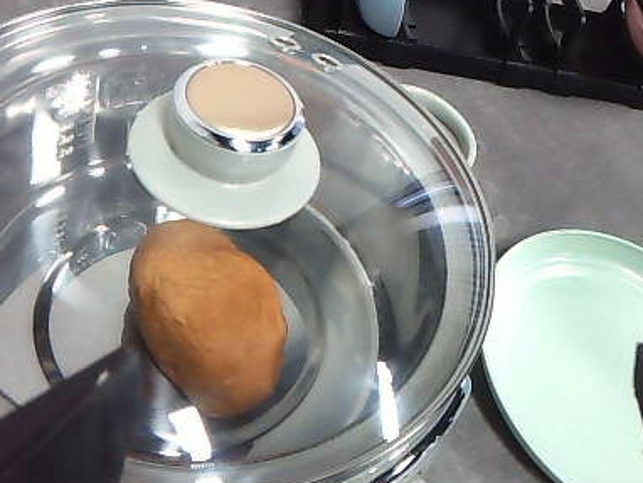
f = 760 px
- If you measured from the camera, would point (345, 98) or point (559, 159) be closer?
(A) point (345, 98)
(B) point (559, 159)
- A
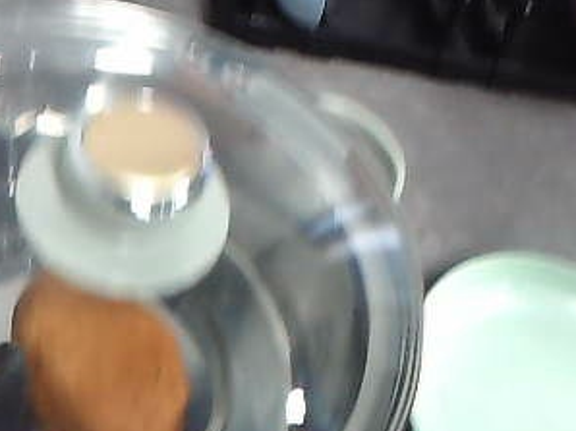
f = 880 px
- If you measured from the camera, would point (489, 406) or point (358, 321) be closer?
(A) point (358, 321)
(B) point (489, 406)
- A
